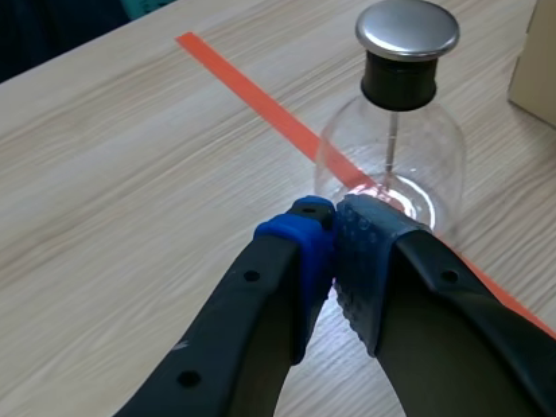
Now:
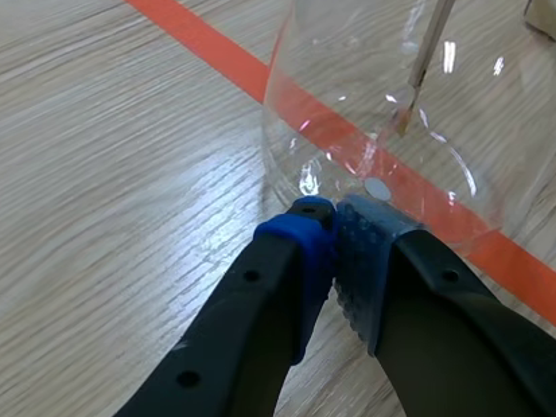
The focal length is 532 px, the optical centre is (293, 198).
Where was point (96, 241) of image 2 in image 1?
[236, 247]
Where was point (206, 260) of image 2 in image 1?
hidden
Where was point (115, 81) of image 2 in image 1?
[244, 159]
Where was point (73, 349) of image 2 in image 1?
hidden
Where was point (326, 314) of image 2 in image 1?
hidden
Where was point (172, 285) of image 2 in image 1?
hidden
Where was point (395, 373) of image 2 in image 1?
on the gripper
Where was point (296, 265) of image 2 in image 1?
on the gripper
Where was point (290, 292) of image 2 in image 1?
on the gripper
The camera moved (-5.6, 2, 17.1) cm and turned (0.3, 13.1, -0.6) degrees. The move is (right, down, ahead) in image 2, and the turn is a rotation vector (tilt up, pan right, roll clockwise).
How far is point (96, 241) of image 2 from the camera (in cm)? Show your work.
Match in image 1: (236, 247)
Lens distortion: small
Without the rotation = (236, 247) rotated by (-0.3, -13.1, 0.6) degrees = (107, 251)
Disparity in x = 107 - 96 = 11 px
Pixels from centre = 107 - 293 = -186 px
Depth = (focal length × move right - pixels from centre × move ahead) / disparity = (532 × (-5.6) - (-186) × 17.1) / 11 = (-2979.2 - (-3180.6)) / 11 = 201.4 / 11 = 18.3 cm
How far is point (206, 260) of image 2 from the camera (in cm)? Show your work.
Match in image 1: hidden, so can't triangulate
Estimated depth ≈ 17.6 cm
